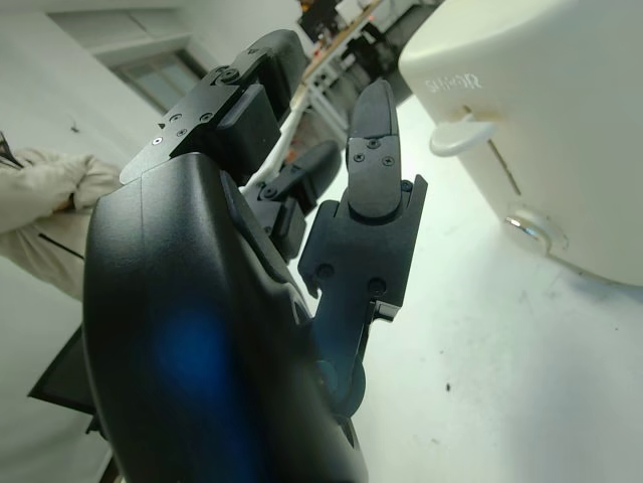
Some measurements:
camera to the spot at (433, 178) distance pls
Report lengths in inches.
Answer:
About 14.5 in
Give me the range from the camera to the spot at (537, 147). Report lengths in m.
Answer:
About 0.143 m
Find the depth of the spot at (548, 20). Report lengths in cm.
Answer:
About 10.0 cm
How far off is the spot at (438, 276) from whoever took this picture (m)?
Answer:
About 0.278 m
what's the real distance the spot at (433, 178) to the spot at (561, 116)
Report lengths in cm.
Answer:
About 25.0 cm
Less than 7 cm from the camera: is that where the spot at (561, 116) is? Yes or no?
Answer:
No
